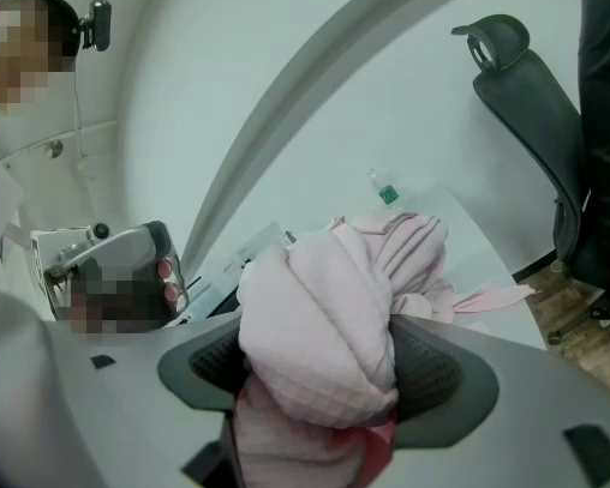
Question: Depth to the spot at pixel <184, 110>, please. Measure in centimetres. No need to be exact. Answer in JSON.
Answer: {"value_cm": 79}

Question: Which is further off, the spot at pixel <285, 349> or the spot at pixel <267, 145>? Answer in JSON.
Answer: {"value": "spot at pixel <267, 145>"}

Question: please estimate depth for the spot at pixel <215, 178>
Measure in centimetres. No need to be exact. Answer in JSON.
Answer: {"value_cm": 95}

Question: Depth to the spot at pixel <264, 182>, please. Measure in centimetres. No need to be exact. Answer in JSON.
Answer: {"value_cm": 100}

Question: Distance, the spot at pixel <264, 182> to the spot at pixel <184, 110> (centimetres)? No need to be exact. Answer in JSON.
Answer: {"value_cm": 65}

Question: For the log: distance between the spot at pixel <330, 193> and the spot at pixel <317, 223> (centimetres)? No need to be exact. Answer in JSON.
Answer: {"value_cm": 19}

